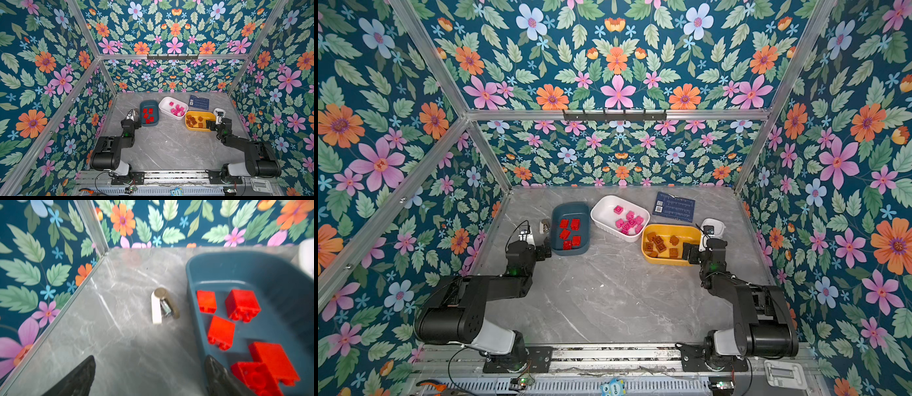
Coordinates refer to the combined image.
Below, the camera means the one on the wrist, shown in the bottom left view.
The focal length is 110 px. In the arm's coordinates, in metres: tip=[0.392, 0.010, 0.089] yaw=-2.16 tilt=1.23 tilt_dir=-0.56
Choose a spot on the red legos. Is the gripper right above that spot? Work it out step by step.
Red legos: at (221, 330)
Where the gripper would land: (157, 378)
Offset right in the image ≈ 0.100 m
Offset up in the image ≈ 0.052 m
Image right, in the arm's axes = (cos(yaw), sin(yaw)) = (cos(-2.16), sin(-2.16)) = (-0.556, -0.831)
Image up, in the arm's axes = (-sin(yaw), cos(yaw)) = (0.831, -0.556)
Move = offset right × image right + offset up × image up = 0.100 × (-0.556, -0.831) + 0.052 × (0.831, -0.556) = (-0.012, -0.112) m
Target = tip + move = (0.392, 0.010) + (-0.012, -0.112) = (0.380, -0.102) m
Distance to move = √((-0.012)² + (-0.112)²) = 0.113 m
Lined up (within 0.02 m)? 0.113 ≥ 0.02, so no
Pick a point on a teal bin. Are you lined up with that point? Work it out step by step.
Teal bin: at (238, 267)
Where the gripper would land: (157, 378)
Offset right in the image ≈ 0.176 m
Offset up in the image ≈ 0.170 m
Image right, in the arm's axes = (cos(yaw), sin(yaw)) = (cos(-2.16), sin(-2.16)) = (-0.556, -0.831)
Image up, in the arm's axes = (-sin(yaw), cos(yaw)) = (0.831, -0.556)
Move = offset right × image right + offset up × image up = 0.176 × (-0.556, -0.831) + 0.170 × (0.831, -0.556) = (0.043, -0.241) m
Target = tip + move = (0.392, 0.010) + (0.043, -0.241) = (0.435, -0.231) m
Distance to move = √(0.043² + (-0.241)²) = 0.245 m
Lined up (within 0.02 m)? 0.245 ≥ 0.02, so no
